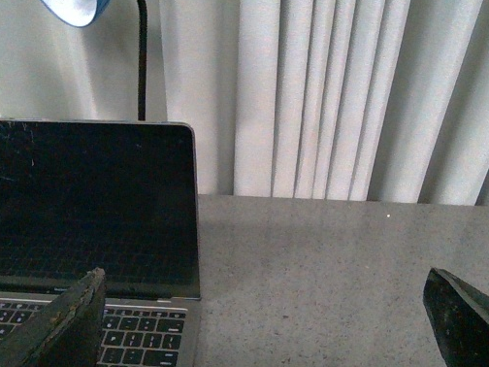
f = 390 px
Taken left-right from the claw, the laptop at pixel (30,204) is located 19.5 centimeters left.
Moving straight along its axis, the tool tip reaches the level of the laptop after 23.1 centimeters.
